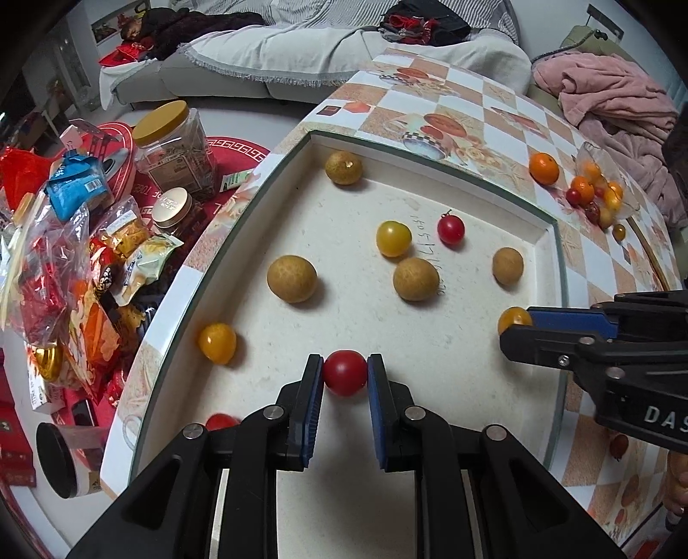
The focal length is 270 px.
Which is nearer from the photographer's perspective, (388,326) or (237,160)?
(388,326)

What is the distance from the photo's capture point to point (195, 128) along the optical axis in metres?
0.32

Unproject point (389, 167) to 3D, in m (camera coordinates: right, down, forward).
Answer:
(0.032, -0.095, 0.183)

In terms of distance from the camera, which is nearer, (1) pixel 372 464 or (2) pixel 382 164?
(1) pixel 372 464

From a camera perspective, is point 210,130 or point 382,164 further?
point 210,130

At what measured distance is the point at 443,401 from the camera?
0.441 feet

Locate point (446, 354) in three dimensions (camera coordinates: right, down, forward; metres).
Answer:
(0.059, 0.036, 0.145)

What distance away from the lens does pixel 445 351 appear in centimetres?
14.6

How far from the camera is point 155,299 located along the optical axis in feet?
0.85

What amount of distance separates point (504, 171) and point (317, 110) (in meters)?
0.21

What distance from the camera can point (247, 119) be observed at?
1075mm

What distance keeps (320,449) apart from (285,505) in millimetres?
41

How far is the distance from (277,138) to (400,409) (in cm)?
122.7

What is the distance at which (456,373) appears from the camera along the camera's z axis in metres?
0.14

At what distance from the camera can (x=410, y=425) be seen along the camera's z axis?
73mm

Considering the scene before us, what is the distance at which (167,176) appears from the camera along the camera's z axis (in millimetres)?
336

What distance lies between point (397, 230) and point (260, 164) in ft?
0.46
